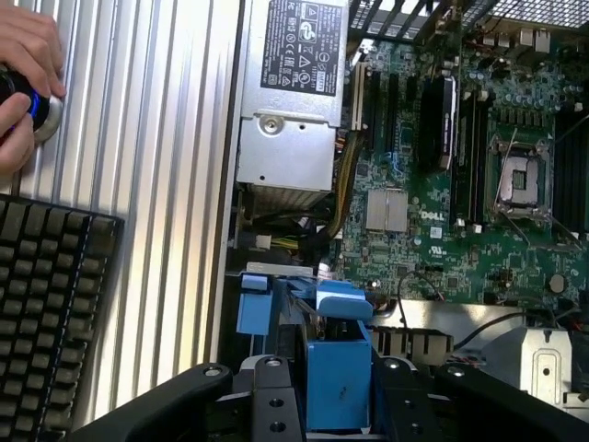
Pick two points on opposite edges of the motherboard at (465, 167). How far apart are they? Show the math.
Physical size ~ 29.4 cm
Endpoints: (457, 302), (474, 42)
Apparent size = sqrt((474 - 457)**2 + (302 - 42)**2) = 261 px
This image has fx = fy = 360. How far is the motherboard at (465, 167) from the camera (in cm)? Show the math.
Depth = focal length * physical size / apparent size = 360 * 29.4 / 261 = 40.6 cm
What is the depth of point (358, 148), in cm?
31.4
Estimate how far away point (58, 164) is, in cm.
38.6
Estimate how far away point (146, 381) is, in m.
0.382
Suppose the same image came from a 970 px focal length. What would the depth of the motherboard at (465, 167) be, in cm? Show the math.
Depth = focal length * physical size / apparent size = 970 * 29.4 / 261 = 109.3 cm
